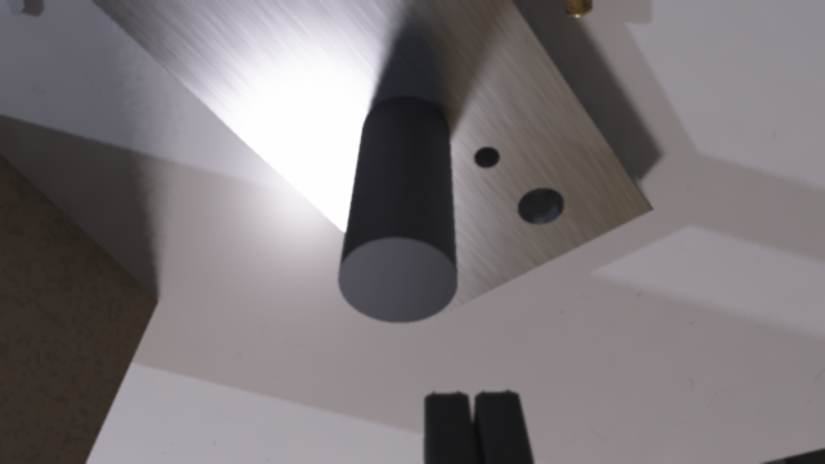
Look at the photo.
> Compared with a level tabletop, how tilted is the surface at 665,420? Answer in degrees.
roughly 0°
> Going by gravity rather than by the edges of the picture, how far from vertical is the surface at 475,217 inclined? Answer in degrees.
roughly 90°
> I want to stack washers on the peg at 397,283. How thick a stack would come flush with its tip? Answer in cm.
roughly 6.7 centimetres
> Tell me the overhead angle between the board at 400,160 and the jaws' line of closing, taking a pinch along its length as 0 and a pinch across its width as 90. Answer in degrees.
roughly 52°
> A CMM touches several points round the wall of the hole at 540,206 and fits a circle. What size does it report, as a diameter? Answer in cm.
roughly 1.6 centimetres
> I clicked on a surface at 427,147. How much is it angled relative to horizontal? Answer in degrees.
roughly 90°
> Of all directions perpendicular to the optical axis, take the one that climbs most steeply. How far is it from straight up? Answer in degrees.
roughly 50°
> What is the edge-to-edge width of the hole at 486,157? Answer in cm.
roughly 0.9 centimetres
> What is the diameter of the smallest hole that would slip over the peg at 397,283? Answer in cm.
roughly 2.9 centimetres
